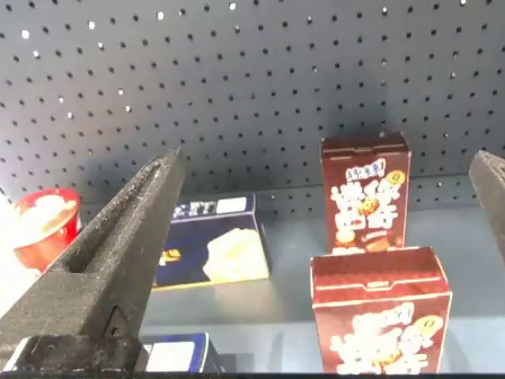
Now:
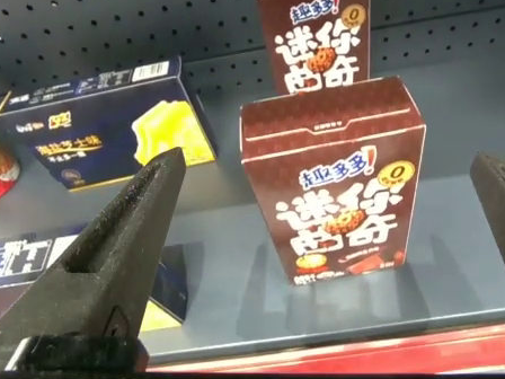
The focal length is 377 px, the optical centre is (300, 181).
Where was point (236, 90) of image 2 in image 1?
[289, 216]
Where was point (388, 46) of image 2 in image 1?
[421, 192]
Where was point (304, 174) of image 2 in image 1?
[357, 318]
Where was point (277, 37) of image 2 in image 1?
[333, 188]
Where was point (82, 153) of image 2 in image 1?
[163, 263]
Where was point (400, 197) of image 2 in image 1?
[431, 342]
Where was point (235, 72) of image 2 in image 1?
[291, 202]
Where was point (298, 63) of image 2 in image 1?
[347, 208]
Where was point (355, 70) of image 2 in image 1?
[394, 216]
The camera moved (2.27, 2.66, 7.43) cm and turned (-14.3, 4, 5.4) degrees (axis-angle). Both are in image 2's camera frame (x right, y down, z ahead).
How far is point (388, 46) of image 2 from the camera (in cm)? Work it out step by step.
Match in image 1: (421, 192)
Lens distortion: small
Without the rotation = (421, 192) rotated by (14.3, -4, -5.4) degrees = (391, 87)
Shift in y = 87 − 46 = 41 px
Pixels from centre = 87 − 181 = -94 px
Depth = (focal length × move down − pixels from centre × move ahead) ÷ shift = (377 × 2.66 − (-94) × 7.43) ÷ 41 = (1002.82 − (-698.42)) ÷ 41 = 1701.24 ÷ 41 = 41.5 cm
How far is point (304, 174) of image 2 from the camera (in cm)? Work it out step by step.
Match in image 1: (357, 318)
Lens distortion: small
Without the rotation = (357, 318) rotated by (14.3, -4, -5.4) degrees = (335, 214)
Shift in y = 214 − 174 = 40 px
Pixels from centre = 214 − 181 = 33 px
Depth = (focal length × move down − pixels from centre × move ahead) ÷ shift = (377 × 2.66 − 33 × 7.43) ÷ 40 = (1002.82 − 245.19) ÷ 40 = 757.63 ÷ 40 = 18.9 cm
